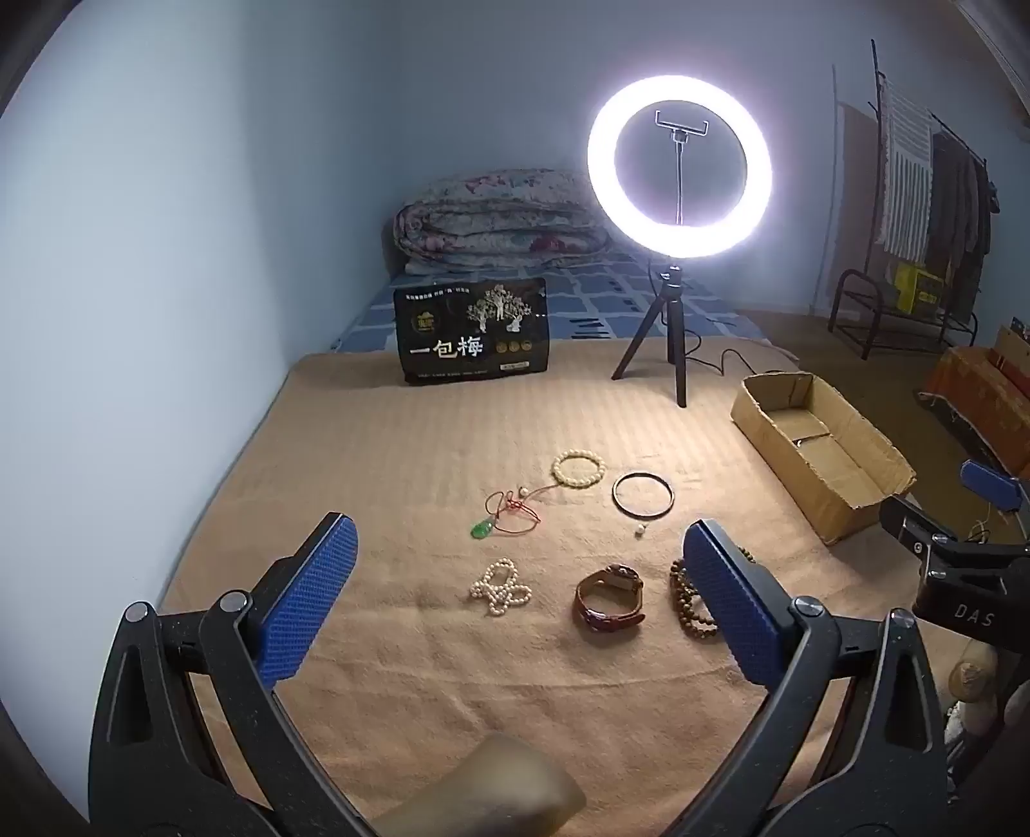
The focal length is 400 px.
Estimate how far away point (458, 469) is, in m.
0.45
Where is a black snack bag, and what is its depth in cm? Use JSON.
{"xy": [473, 330], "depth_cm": 59.3}
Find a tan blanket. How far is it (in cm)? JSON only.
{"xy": [450, 675], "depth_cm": 25.4}
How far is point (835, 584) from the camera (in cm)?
27.3
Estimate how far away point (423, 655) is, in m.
0.27
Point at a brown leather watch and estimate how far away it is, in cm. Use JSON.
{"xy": [609, 597], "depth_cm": 31.0}
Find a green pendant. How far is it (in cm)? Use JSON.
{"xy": [508, 511], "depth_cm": 40.1}
